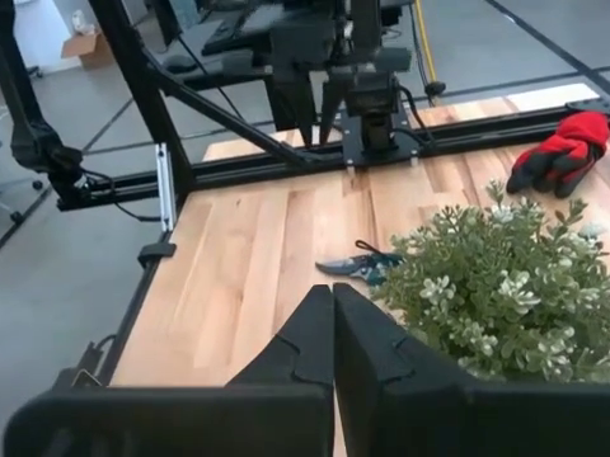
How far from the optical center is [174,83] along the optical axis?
2.128ft

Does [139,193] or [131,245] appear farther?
[131,245]

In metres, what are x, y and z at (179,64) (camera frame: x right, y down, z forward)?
(-0.355, -0.467, 1.156)

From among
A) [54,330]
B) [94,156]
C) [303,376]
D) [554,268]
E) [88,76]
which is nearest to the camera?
[303,376]

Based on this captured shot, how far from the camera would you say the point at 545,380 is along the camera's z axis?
22.4cm

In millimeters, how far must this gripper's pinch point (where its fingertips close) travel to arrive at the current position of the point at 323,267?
449

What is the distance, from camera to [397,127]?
2.398 feet

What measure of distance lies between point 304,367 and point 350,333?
0.019 m

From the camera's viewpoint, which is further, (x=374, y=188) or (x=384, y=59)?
(x=374, y=188)

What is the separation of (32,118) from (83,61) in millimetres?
5237

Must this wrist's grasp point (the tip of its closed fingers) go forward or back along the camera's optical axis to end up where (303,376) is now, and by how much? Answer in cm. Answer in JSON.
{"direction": "back", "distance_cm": 4.9}

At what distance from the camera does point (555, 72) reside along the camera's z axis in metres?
2.731

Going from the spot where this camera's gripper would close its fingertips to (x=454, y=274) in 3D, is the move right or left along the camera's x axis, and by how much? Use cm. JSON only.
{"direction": "right", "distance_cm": 8.6}

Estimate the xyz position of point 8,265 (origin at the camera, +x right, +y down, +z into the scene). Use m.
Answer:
(-1.642, 0.208, 2.205)

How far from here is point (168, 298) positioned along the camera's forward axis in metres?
0.572

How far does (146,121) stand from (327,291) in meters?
0.670

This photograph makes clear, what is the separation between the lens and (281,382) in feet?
0.190

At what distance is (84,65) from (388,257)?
5.766 metres

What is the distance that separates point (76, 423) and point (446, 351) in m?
0.254

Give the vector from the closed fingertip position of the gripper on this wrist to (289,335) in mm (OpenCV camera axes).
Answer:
(-10, 0, -36)

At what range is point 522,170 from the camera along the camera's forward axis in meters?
0.577

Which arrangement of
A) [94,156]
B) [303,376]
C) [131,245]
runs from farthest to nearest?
[94,156] > [131,245] > [303,376]

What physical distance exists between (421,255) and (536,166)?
0.382 metres

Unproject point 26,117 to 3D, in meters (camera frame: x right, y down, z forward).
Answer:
(-0.482, -0.192, 0.692)

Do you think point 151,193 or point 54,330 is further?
point 54,330

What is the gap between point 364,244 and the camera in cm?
56.8

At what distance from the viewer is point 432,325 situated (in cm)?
26.3
